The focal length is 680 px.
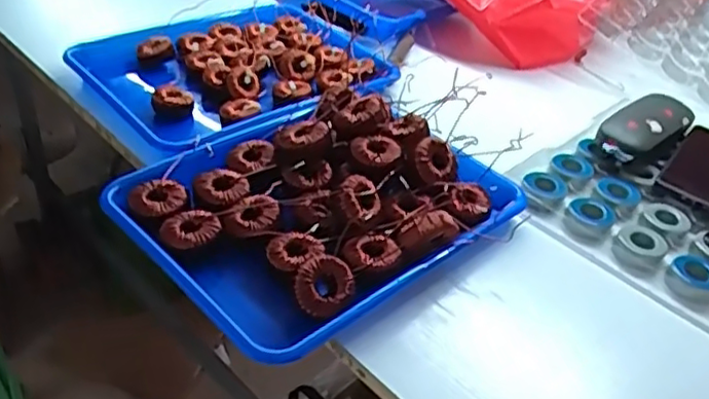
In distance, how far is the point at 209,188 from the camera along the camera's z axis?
0.61 metres

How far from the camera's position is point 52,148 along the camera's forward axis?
1.73 meters

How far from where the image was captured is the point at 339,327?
504 mm

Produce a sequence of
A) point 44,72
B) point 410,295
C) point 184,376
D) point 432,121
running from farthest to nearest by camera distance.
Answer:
1. point 184,376
2. point 44,72
3. point 432,121
4. point 410,295

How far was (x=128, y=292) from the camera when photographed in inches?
55.53

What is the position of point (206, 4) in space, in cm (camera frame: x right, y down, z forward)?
(-21.2, -27.8, 96.4)

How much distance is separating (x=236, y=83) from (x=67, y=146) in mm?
1113

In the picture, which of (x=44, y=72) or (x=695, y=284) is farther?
(x=44, y=72)

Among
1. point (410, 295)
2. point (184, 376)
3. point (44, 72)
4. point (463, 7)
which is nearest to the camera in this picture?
point (410, 295)

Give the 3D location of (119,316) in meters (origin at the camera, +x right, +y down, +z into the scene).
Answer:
(-0.494, 0.245, 1.424)

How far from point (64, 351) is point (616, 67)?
121.0cm

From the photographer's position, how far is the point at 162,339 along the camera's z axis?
1.37 metres

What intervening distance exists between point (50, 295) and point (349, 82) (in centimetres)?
97.4

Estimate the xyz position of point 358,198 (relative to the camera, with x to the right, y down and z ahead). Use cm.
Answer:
(0.3, 0.0, 58.4)

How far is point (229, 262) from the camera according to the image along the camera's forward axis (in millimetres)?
567

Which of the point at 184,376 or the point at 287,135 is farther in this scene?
the point at 184,376

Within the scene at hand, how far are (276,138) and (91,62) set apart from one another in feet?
1.01

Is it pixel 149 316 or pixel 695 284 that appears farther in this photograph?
pixel 149 316

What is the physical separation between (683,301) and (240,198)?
40.5cm

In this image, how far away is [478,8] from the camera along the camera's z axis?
2.885 feet

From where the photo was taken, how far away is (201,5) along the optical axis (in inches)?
37.69

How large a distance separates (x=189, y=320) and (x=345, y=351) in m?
0.90

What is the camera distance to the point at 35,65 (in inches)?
33.17
